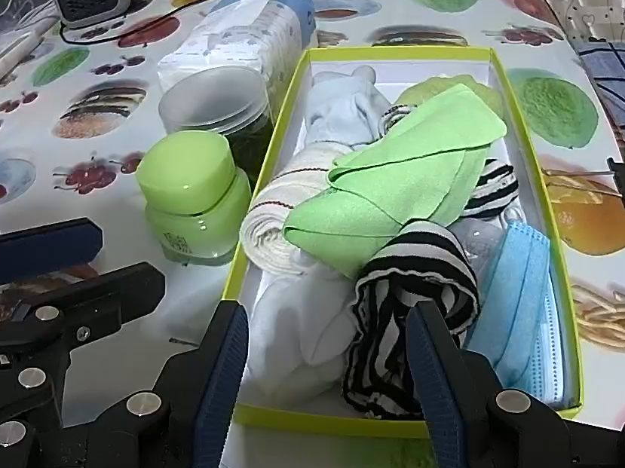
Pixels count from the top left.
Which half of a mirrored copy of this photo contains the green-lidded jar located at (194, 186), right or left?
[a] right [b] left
a
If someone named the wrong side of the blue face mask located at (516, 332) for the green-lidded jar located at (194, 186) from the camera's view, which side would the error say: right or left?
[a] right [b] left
a
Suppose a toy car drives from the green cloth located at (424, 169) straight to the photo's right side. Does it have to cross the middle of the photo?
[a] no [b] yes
a
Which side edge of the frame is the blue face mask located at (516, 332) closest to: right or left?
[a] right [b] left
a
